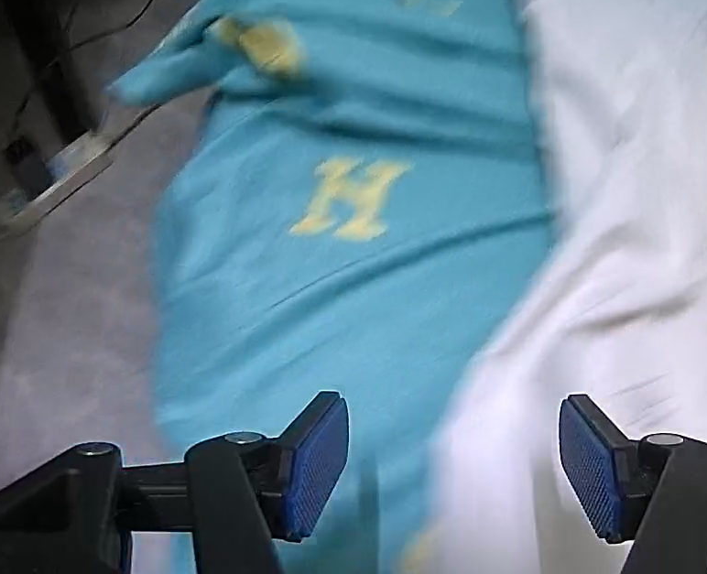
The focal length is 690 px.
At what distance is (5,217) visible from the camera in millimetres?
818

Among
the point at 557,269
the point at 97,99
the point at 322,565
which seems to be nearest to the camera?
the point at 322,565

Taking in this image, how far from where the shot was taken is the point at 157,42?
1.009 m

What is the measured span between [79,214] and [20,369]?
21.9 centimetres

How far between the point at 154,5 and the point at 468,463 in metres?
1.043

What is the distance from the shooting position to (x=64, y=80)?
0.818m

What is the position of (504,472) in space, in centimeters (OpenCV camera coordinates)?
(5.2, 6.7, 23.5)

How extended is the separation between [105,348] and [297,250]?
511 millimetres

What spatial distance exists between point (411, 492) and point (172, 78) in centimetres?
26.9

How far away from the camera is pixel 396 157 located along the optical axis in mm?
337

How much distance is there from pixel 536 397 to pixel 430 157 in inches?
5.46

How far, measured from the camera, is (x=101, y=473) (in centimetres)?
9.0

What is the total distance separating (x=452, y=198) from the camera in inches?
12.56

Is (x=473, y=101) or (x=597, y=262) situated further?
(x=473, y=101)

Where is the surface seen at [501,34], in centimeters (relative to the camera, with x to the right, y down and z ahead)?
(8.0, -14.1, 35.9)

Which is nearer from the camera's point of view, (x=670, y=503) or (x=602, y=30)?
(x=670, y=503)

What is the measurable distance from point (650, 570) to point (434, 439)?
0.638 feet

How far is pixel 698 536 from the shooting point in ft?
0.227

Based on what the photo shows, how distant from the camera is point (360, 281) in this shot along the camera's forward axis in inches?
11.66

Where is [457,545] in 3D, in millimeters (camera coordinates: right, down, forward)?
(34, 91, 228)

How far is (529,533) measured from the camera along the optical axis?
224 millimetres

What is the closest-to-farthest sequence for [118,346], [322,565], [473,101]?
1. [322,565]
2. [473,101]
3. [118,346]

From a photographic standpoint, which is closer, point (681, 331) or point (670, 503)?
point (670, 503)
